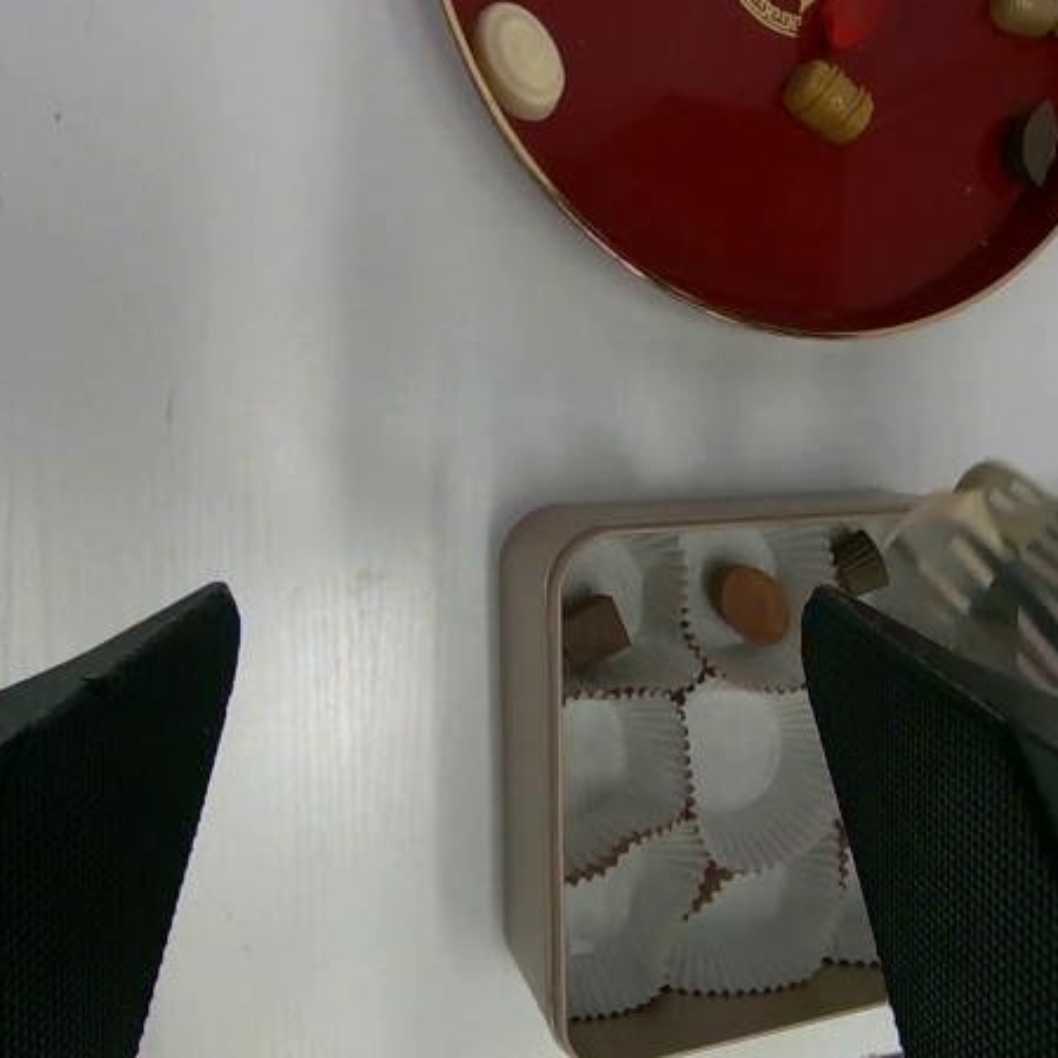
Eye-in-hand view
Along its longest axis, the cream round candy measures 4.0 cm.
